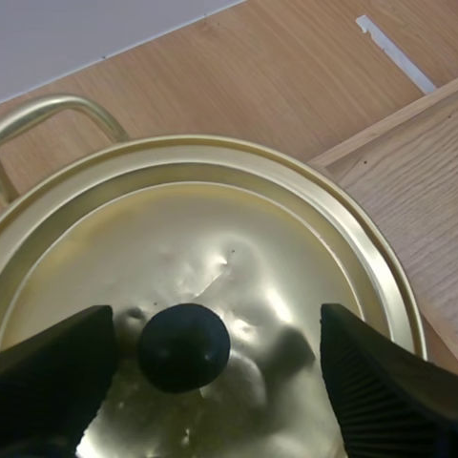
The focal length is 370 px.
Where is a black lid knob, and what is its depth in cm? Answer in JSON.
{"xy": [184, 347], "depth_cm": 11.9}
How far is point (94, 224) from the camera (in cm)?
14.3
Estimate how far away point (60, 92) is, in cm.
24.1
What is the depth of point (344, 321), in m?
0.103
